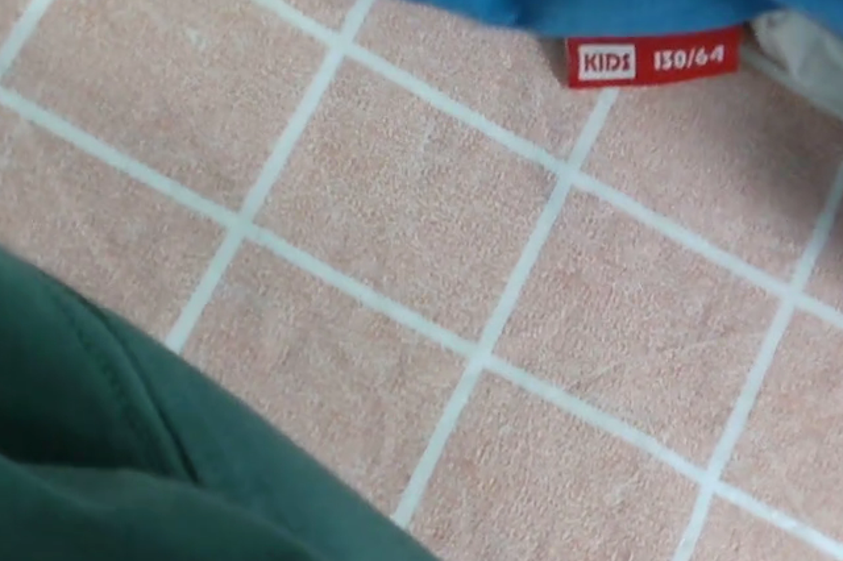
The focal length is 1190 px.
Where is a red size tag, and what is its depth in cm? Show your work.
Location: (652, 58)
Endpoints: (566, 65), (737, 53)
Apparent size = √((737 − 566)² + (65 − 53)²) = 171 px
True size ≈ 3.0 cm
Depth = focal length × true size / apparent size = 1190 × 3.0 / 171 = 20.9 cm
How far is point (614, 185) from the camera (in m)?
0.218
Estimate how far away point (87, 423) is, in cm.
18.0
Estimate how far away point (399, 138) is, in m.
0.213
